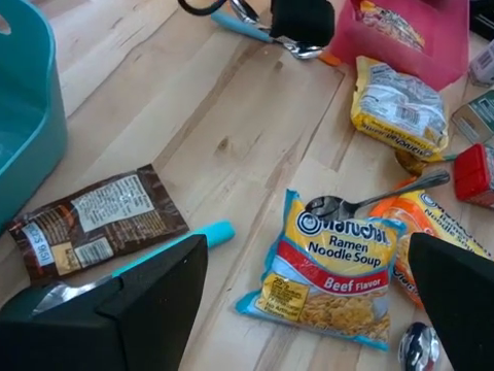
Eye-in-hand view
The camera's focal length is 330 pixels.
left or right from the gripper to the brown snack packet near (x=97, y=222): left
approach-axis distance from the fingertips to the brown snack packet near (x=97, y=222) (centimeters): 15.4
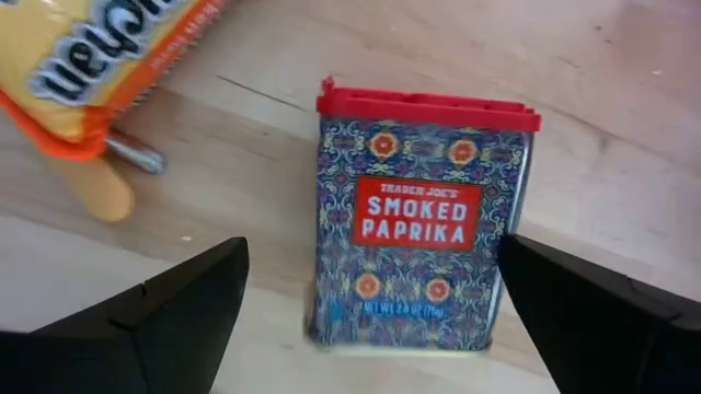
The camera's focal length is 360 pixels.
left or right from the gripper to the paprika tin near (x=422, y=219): right
